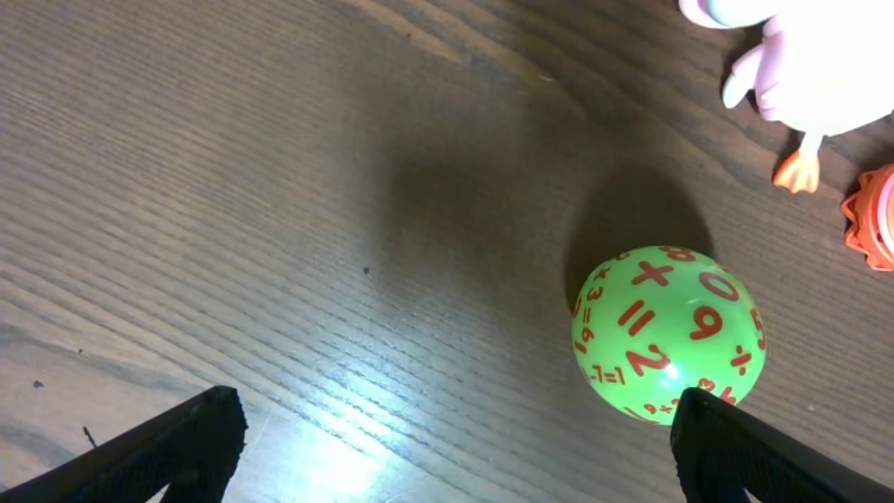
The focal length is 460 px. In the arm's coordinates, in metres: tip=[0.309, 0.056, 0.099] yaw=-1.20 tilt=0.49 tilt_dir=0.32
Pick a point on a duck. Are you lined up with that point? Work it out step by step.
Duck: pixel (817, 71)
Going straight down, the gripper lands at: (441, 334)
Offset right in the picture ≈ 0.145 m
Offset up in the picture ≈ 0.107 m
Picture right, in the arm's axes = (cos(yaw), sin(yaw)) = (cos(-1.20), sin(-1.20)) = (0.362, -0.932)
Picture up, in the arm's axes = (-sin(yaw), cos(yaw)) = (0.932, 0.362)
Move = offset right × picture right + offset up × picture up = 0.145 × (0.362, -0.932) + 0.107 × (0.932, 0.362) = (0.152, -0.096) m
Goal = tip + move = (0.309, 0.056) + (0.152, -0.096) = (0.461, -0.040) m
Length of the move = √(0.152² + (-0.096)²) = 0.180 m
Lined up (within 0.02 m)? 0.180 ≥ 0.02, so no
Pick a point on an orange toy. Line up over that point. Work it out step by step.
Orange toy: pixel (868, 208)
Going straight down, the gripper lands at: (441, 334)
Offset right in the picture ≈ 0.185 m
Offset up in the picture ≈ 0.057 m
Picture right, in the arm's axes = (cos(yaw), sin(yaw)) = (cos(-1.20), sin(-1.20)) = (0.362, -0.932)
Picture up, in the arm's axes = (-sin(yaw), cos(yaw)) = (0.932, 0.362)
Move = offset right × picture right + offset up × picture up = 0.185 × (0.362, -0.932) + 0.057 × (0.932, 0.362) = (0.120, -0.152) m
Goal = tip + move = (0.309, 0.056) + (0.120, -0.152) = (0.429, -0.096) m
Length of the move = √(0.120² + (-0.152)²) = 0.194 m
Already lined up (within 0.02 m)? 0.194 ≥ 0.02, so no
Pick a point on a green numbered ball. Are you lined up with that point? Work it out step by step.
Green numbered ball: pixel (668, 337)
Going straight down, the gripper lands at: (441, 334)
Offset right in the picture ≈ 0.072 m
Offset up in the picture ≈ 0.008 m
Picture right, in the arm's axes = (cos(yaw), sin(yaw)) = (cos(-1.20), sin(-1.20)) = (0.362, -0.932)
Picture up, in the arm's axes = (-sin(yaw), cos(yaw)) = (0.932, 0.362)
Move = offset right × picture right + offset up × picture up = 0.072 × (0.362, -0.932) + 0.008 × (0.932, 0.362) = (0.034, -0.064) m
Goal = tip + move = (0.309, 0.056) + (0.034, -0.064) = (0.343, -0.008) m
Length of the move = √(0.034² + (-0.064)²) = 0.072 m
Lined up (within 0.02 m)? 0.072 ≥ 0.02, so no
